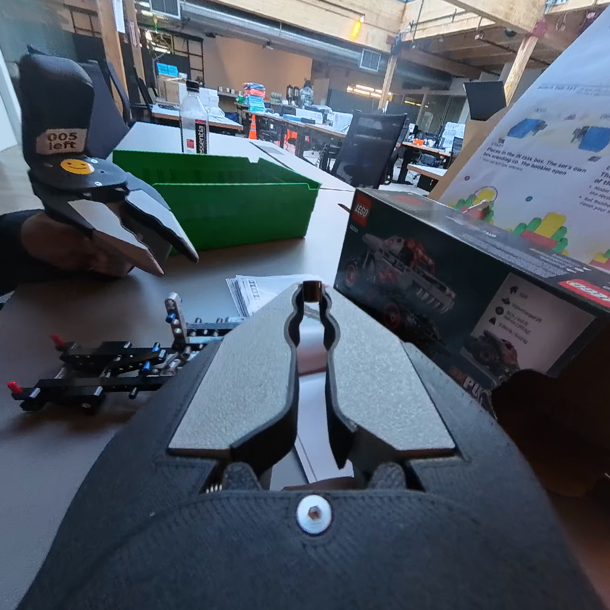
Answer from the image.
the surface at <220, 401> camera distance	7 centimeters
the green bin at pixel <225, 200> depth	43 centimeters
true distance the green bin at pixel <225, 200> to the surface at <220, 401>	41 centimeters
